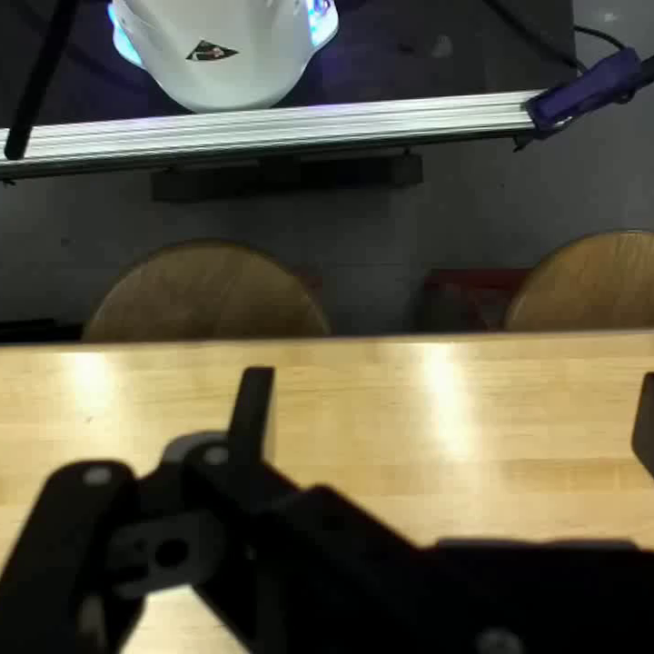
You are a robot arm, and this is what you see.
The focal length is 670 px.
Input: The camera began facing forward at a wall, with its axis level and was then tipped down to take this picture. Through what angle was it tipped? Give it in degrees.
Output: approx. 89 degrees
